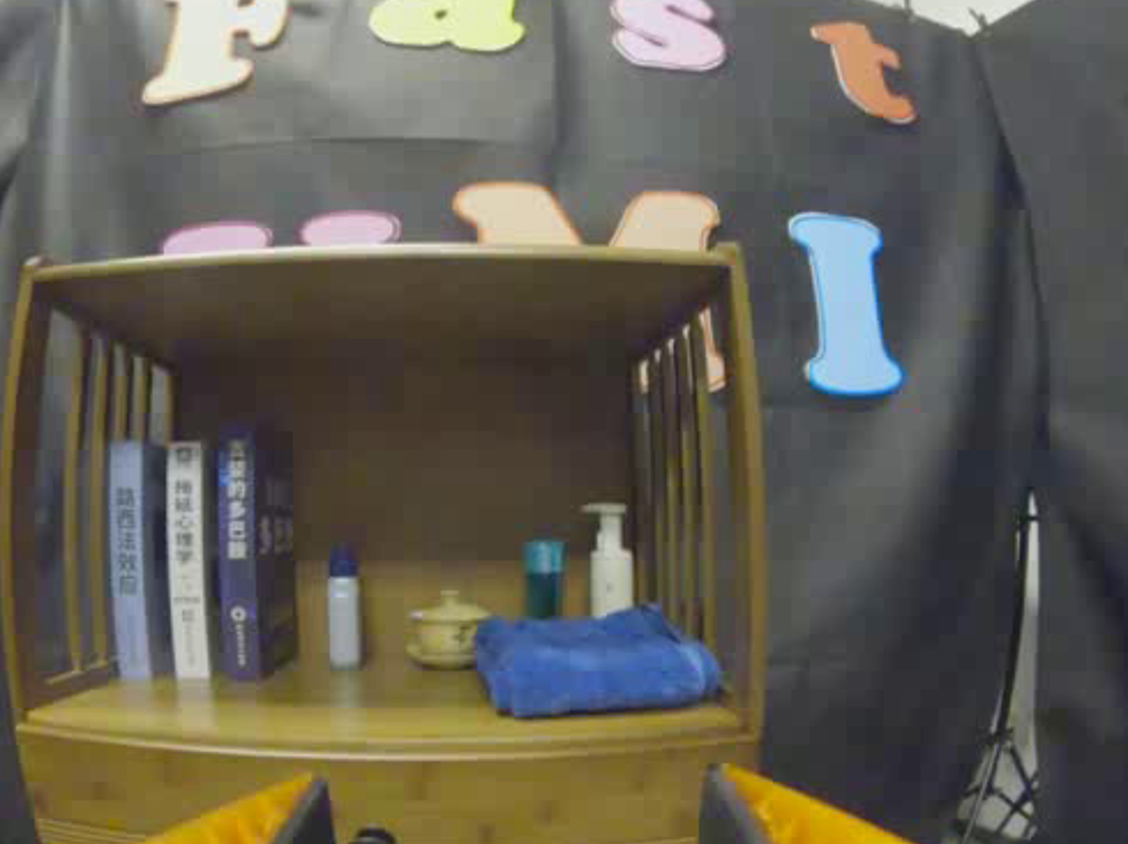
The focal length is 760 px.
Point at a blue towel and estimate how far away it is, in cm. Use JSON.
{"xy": [570, 667], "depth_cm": 55.3}
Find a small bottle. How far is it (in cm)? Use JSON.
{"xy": [344, 568], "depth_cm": 75.7}
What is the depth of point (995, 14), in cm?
106.9
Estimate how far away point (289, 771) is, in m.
0.461
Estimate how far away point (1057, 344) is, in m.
1.013
